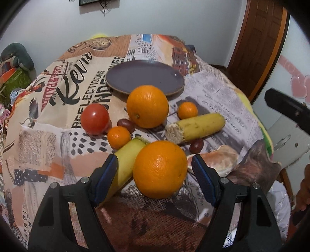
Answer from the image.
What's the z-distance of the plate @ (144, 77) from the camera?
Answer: Roughly 290mm from the viewpoint.
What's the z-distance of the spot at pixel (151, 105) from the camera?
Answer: Roughly 160mm from the viewpoint.
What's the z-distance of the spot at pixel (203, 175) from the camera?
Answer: Roughly 79mm from the viewpoint.
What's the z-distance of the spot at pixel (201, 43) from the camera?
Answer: Roughly 1349mm from the viewpoint.
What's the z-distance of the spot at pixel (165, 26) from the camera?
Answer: Roughly 1040mm from the viewpoint.
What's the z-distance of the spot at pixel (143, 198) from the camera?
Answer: Roughly 116mm from the viewpoint.
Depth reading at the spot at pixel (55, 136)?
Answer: Somewhere near 156mm.
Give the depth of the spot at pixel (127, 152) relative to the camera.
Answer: Its depth is about 133mm.
